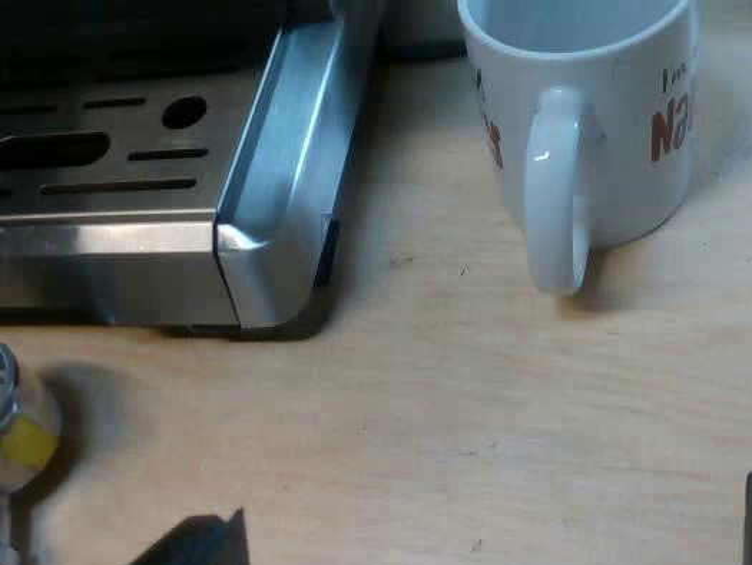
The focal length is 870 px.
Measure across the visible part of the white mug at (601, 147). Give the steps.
Actual span ≈ 7.8 cm
Opposite edges: (489, 147), (692, 147)
Span in the image = 692 − 489 = 203 px
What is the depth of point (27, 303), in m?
0.355
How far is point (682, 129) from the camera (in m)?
0.323
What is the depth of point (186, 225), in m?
0.319
